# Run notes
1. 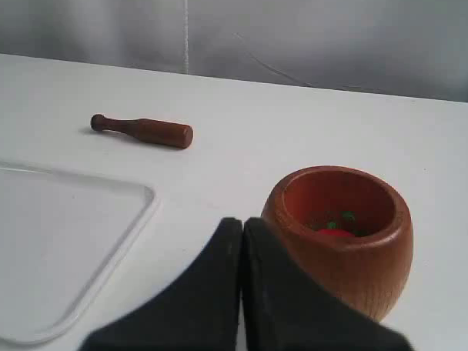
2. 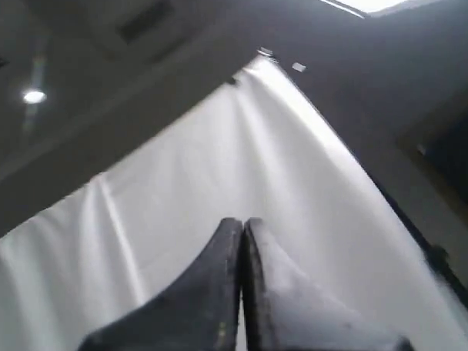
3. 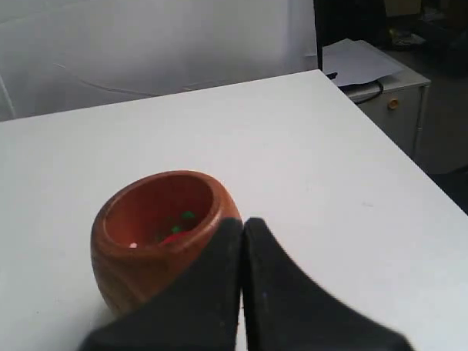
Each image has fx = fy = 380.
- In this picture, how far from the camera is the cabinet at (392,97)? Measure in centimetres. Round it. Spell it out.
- Ninety-seven centimetres.
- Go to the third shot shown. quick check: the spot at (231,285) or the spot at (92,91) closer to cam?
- The spot at (231,285).
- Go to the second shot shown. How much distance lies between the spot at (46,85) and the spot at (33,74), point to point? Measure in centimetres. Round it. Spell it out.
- Twelve centimetres.
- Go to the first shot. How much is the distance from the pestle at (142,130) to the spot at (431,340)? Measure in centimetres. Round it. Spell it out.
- Forty centimetres.
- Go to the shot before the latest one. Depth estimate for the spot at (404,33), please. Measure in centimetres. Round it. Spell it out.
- Two hundred twenty-five centimetres.
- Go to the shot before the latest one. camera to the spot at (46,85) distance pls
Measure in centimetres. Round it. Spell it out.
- Three hundred fifteen centimetres.
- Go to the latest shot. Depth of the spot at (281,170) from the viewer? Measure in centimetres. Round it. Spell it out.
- Forty-seven centimetres.
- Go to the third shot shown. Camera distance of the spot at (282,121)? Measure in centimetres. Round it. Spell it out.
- Fifty-seven centimetres.
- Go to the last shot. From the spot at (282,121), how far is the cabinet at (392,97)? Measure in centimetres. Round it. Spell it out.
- Fifty-three centimetres.
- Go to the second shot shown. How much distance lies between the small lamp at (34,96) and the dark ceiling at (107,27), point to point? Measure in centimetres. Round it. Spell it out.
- Eighty-four centimetres.
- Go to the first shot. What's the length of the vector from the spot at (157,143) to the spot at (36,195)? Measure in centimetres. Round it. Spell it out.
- Sixteen centimetres.
